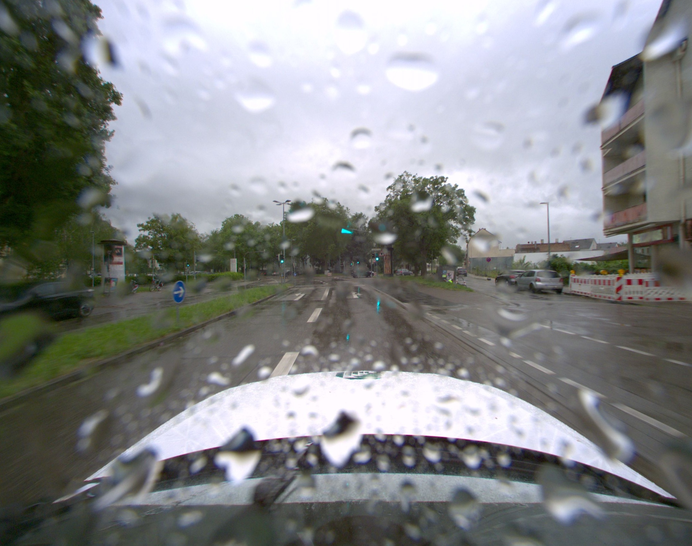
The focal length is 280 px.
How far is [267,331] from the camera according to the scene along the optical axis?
6.93m

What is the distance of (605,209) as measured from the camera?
62.7ft

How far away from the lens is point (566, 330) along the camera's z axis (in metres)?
5.95

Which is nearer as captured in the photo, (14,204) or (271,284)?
(14,204)

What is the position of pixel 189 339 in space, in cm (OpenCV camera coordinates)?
(-412, 173, 748)

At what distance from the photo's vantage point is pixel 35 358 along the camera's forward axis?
15.1 ft

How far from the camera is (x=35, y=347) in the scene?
530 cm

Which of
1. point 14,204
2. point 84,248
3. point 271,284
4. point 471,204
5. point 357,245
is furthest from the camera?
point 357,245

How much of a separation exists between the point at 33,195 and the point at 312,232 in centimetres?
5300

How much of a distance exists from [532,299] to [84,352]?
1521cm

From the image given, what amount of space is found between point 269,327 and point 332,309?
3.31 m

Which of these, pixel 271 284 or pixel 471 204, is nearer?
pixel 271 284

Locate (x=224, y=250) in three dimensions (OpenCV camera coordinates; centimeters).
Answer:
(-2797, -510, 6449)

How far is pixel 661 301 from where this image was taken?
12.1 m

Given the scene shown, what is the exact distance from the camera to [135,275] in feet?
131

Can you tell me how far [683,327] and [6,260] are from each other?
2907cm

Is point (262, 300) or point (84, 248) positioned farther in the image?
point (84, 248)

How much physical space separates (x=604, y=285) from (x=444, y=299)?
755cm

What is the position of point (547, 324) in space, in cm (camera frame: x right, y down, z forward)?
(501, 127, 674)

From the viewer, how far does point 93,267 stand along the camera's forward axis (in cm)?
3719

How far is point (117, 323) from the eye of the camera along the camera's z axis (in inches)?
304

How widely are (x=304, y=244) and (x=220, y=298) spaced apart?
55387 mm

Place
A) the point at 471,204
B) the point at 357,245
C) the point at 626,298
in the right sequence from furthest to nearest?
1. the point at 357,245
2. the point at 471,204
3. the point at 626,298
